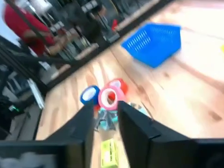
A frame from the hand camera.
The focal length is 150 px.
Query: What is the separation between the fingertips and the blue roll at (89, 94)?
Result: around 30.4 cm
